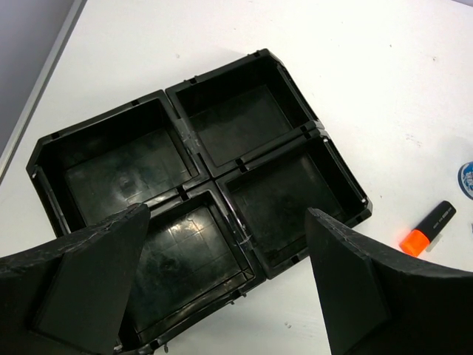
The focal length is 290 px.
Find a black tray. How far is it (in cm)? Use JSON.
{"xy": [242, 109], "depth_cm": 42.3}
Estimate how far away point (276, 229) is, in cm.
38.6
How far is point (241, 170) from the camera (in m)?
0.322
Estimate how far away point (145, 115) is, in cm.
34.6
